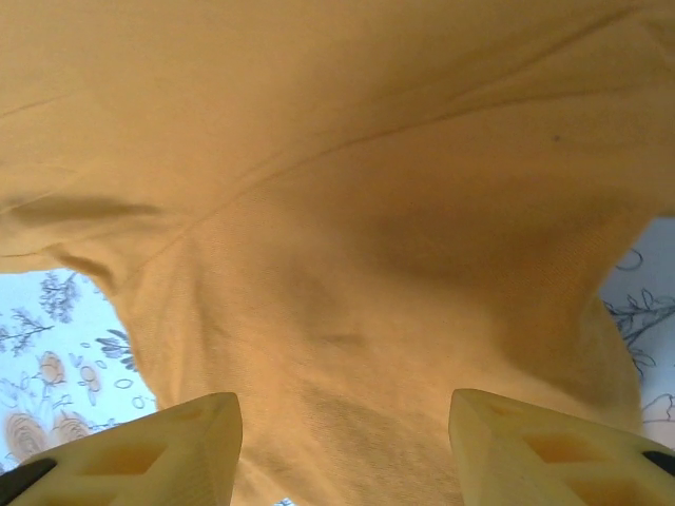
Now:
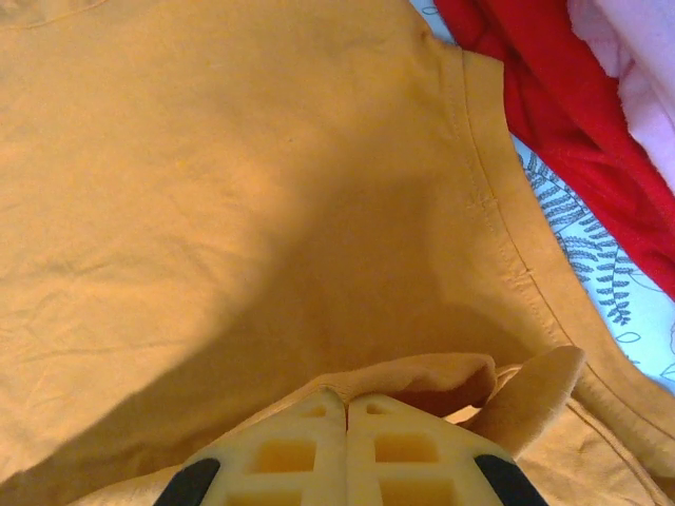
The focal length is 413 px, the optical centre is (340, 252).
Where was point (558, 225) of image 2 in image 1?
out of view
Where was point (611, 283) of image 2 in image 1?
out of view
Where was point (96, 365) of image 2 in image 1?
out of view
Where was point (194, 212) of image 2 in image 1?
out of view
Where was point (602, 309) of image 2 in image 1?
out of view
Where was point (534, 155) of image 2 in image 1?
out of view
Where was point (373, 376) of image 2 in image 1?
moved
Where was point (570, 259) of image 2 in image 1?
out of view
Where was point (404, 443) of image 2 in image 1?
on the gripper
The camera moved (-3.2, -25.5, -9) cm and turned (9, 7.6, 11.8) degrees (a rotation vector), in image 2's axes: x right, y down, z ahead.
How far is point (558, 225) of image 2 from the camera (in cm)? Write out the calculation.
Same point in image 1: out of view, so can't triangulate
Depth by eye ≈ 18.0 cm
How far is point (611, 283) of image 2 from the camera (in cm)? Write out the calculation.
Same point in image 1: out of view, so can't triangulate
Depth by eye ≈ 17.8 cm
